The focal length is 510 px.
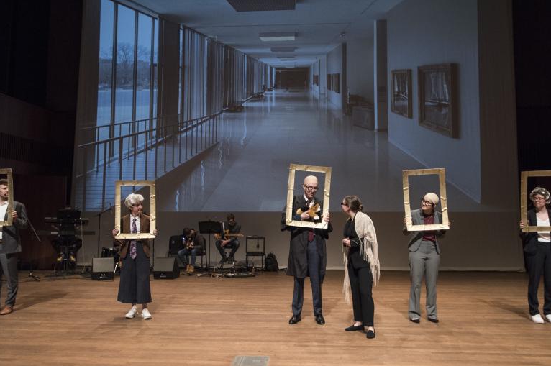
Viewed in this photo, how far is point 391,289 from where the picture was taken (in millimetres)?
6828

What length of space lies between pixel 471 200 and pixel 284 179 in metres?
3.04

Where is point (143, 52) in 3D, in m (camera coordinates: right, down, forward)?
(-2.42, -2.38, 9.24)

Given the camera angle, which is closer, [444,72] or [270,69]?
[444,72]

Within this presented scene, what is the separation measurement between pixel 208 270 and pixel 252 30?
15.3 ft

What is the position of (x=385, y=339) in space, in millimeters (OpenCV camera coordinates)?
(960, 1358, 4423)

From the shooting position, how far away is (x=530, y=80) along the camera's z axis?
8.92m

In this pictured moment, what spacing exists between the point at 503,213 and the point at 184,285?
17.0 feet

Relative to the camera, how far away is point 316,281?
486 cm

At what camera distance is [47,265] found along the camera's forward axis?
853 cm

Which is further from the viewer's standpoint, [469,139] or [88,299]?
[469,139]

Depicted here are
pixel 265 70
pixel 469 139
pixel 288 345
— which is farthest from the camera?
pixel 265 70

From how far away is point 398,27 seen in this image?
877cm

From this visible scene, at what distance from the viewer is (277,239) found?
340 inches

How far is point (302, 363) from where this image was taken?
148 inches

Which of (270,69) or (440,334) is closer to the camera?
(440,334)

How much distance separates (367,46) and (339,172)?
247cm

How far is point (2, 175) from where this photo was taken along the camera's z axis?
8.52m

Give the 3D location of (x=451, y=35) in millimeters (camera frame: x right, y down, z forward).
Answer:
(2829, -2372, 8213)

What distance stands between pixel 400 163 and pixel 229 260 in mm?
3260

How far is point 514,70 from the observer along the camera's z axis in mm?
8670

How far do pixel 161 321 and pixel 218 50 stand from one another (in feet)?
20.6

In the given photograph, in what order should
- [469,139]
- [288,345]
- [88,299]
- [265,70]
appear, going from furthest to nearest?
[265,70], [469,139], [88,299], [288,345]
